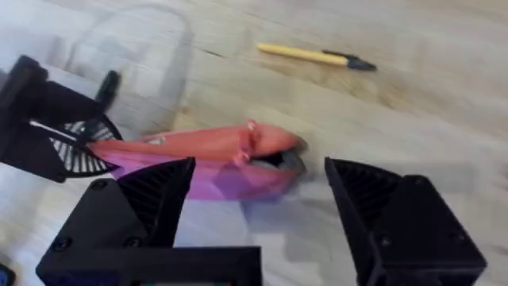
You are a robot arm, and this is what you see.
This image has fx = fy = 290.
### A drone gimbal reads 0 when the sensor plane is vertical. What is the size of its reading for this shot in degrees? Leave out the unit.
77

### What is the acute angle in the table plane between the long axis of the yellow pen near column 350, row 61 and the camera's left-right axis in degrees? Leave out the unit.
16

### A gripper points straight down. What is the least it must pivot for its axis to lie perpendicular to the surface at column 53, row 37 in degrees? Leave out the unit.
0

